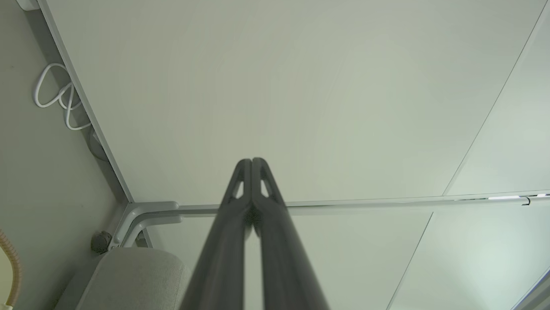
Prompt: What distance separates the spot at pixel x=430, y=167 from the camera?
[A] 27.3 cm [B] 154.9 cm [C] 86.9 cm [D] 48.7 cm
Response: [C] 86.9 cm

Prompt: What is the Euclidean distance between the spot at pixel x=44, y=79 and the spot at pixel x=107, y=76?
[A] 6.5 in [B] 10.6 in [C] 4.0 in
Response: [A] 6.5 in

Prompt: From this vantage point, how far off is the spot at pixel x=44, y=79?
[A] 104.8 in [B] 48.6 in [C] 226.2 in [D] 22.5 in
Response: [D] 22.5 in

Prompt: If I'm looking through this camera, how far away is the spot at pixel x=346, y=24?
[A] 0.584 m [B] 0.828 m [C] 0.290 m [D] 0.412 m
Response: [A] 0.584 m

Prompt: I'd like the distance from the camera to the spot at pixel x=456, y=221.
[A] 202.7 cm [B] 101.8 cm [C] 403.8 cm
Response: [B] 101.8 cm

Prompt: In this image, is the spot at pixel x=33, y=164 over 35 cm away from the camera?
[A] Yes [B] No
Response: [A] Yes

